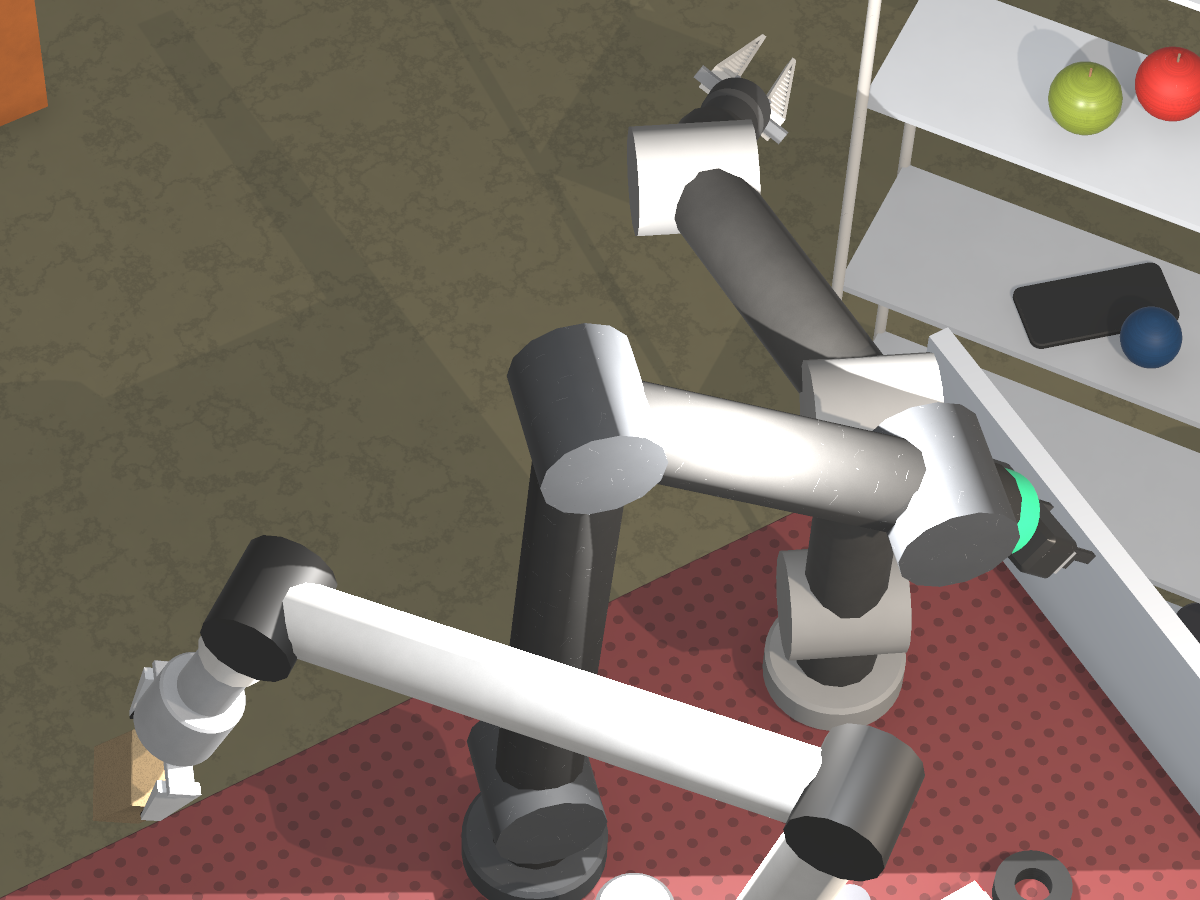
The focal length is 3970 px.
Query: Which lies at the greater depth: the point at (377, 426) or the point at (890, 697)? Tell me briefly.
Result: Probably the point at (377, 426).
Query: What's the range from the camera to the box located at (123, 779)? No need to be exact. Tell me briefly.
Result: Looks like 304 cm.
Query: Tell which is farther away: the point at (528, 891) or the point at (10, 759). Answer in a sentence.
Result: The point at (10, 759) is the more distant one.
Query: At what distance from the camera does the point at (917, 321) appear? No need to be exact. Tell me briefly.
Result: Close to 481 cm.
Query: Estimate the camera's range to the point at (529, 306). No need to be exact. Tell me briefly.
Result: Around 481 cm.
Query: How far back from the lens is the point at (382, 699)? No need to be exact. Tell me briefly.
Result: Close to 448 cm.
